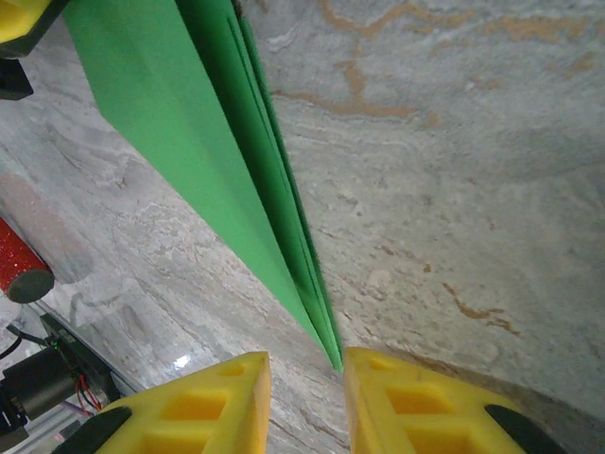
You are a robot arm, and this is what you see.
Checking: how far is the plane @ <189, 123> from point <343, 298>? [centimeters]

6.9 centimeters

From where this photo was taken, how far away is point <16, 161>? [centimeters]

28.3 centimeters

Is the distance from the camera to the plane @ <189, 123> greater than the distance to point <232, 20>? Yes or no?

yes

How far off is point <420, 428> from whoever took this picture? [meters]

0.059 meters

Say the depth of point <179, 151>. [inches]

4.9 inches

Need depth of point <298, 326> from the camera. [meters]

0.119 meters

